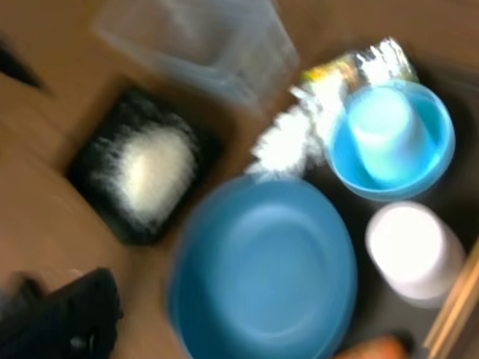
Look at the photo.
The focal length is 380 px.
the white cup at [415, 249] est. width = 0.06 m.
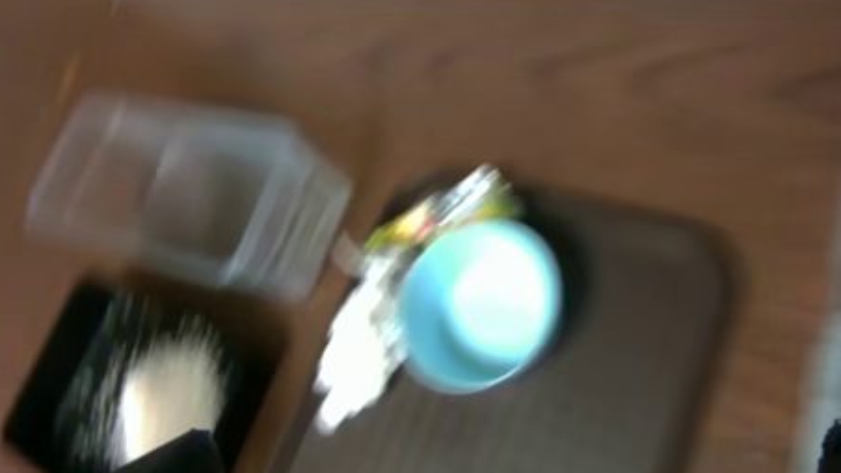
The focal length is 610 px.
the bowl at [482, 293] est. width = 0.12 m.
